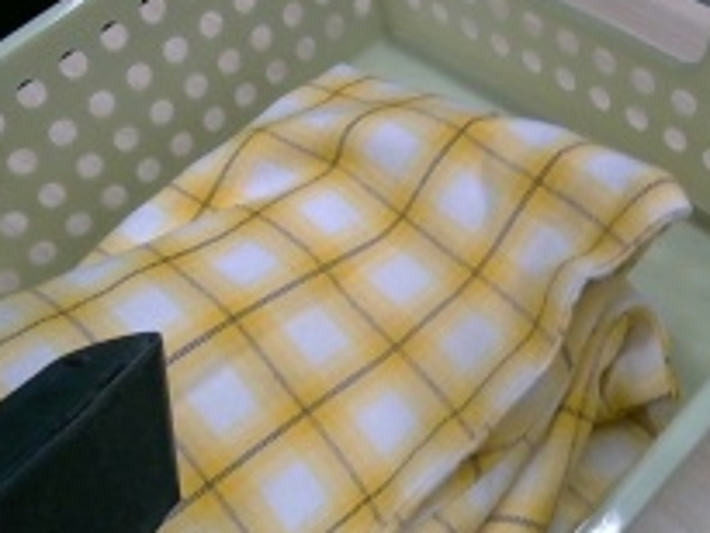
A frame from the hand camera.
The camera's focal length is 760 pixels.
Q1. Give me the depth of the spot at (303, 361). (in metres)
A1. approximately 0.196 metres

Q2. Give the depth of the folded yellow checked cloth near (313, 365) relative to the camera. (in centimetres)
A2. approximately 19.7 centimetres

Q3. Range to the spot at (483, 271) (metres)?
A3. approximately 0.202 metres

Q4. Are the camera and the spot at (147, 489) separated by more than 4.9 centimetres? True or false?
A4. true

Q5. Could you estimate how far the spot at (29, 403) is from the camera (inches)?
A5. approximately 2.7 inches

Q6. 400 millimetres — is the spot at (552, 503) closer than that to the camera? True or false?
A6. true

